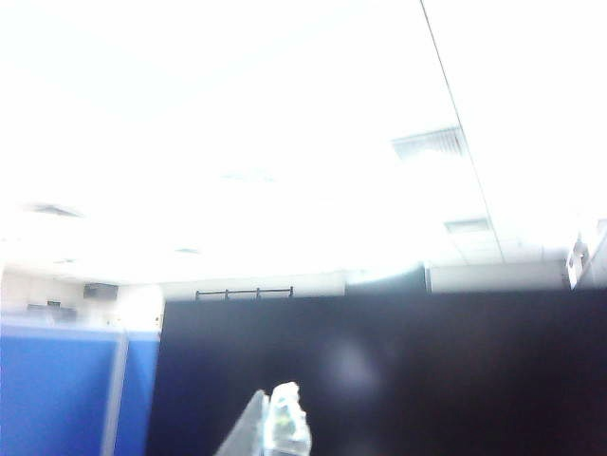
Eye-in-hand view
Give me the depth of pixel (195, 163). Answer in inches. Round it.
It's roughly 138 in from the lens.
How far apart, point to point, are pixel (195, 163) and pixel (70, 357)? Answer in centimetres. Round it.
Estimated: 290 cm.
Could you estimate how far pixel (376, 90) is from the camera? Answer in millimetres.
Maybe 2700 mm.
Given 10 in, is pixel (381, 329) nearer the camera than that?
no
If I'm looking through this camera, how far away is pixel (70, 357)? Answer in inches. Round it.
I'd estimate 30 in.
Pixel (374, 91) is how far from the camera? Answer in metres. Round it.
2.71 m or so.
